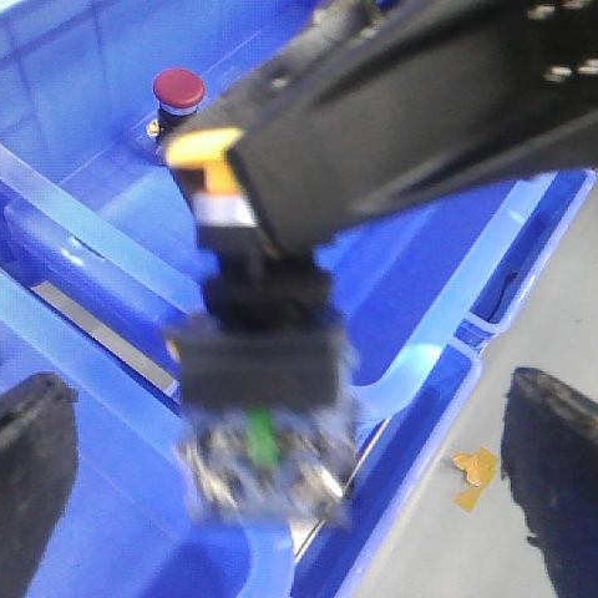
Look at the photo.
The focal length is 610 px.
Input: Hey, how wide's the red button?
[A] 2.0 cm
[B] 3.7 cm
[C] 12.8 cm
[D] 6.9 cm
Output: B
Input: Need the closer of the crate at column 125, row 541 and the red button to the camera.
[A] the crate
[B] the red button
Output: A
